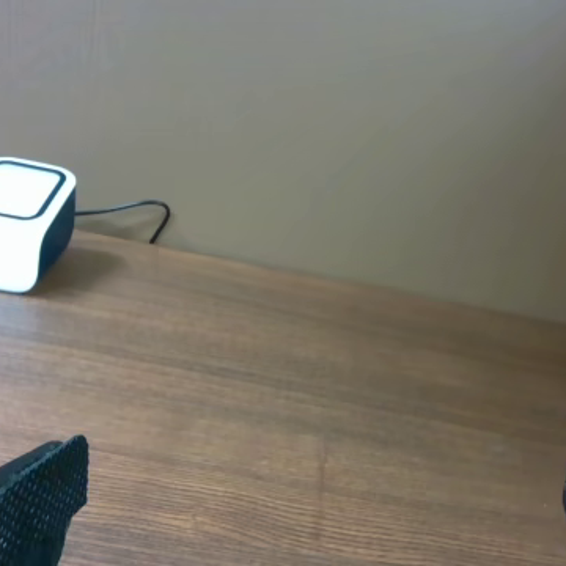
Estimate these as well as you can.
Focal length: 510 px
[request] fingertips to the white barcode scanner near (2,230), forward component along the tool axis only, in inches? Leave out the unit.
[reply] 13.6
[request] Does the white barcode scanner near (2,230) lie on the left-hand or right-hand side of the gripper?
[reply] left
